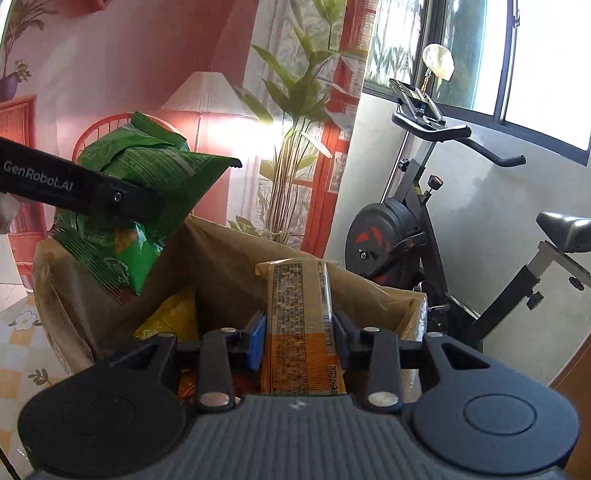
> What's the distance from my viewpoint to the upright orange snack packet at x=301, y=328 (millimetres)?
122 mm
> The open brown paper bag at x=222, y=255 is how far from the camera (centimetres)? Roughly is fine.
30 cm
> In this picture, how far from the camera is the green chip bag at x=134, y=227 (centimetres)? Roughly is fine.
15 cm
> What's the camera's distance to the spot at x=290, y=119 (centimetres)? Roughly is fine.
83 cm
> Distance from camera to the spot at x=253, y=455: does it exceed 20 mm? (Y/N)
Y
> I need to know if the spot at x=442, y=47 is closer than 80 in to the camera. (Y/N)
Y
